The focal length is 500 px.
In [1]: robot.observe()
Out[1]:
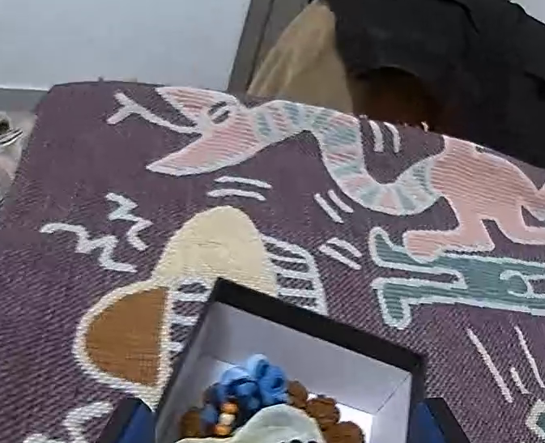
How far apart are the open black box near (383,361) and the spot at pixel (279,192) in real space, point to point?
19.2 centimeters
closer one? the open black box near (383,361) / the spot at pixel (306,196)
The open black box near (383,361)
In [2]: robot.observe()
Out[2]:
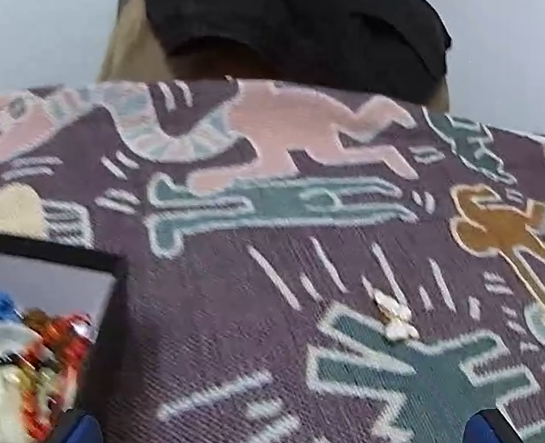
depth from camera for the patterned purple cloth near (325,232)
37.6 centimeters
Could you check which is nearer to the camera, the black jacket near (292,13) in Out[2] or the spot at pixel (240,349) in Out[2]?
The spot at pixel (240,349) in Out[2]
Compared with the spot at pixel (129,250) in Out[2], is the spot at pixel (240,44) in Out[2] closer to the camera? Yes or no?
No
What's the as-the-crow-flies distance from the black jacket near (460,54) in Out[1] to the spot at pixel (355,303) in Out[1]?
47.0 centimeters
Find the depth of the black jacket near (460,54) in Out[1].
62.8 centimeters
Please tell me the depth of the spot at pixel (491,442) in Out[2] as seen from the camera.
9.2 centimeters
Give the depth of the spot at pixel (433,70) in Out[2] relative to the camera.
70.4 centimeters
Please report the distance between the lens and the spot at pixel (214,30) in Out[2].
60.7 centimeters
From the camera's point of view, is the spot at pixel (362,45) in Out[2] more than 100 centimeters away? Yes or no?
No
